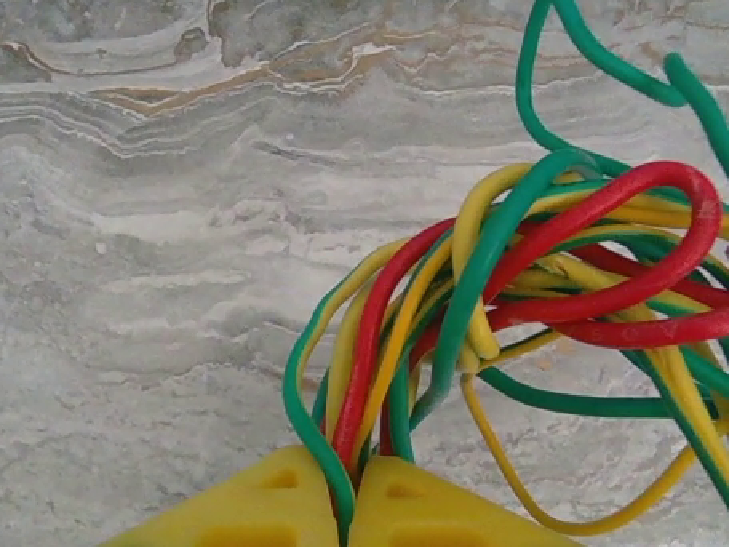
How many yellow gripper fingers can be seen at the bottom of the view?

There are two yellow gripper fingers.

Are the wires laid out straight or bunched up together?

Bunched up and tangled

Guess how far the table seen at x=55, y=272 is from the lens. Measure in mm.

The range from the camera to the table seen at x=55, y=272 is 143 mm.

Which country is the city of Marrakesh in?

Marrakesh is in Morocco.

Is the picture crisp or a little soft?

A little soft

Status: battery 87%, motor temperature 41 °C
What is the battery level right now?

87%

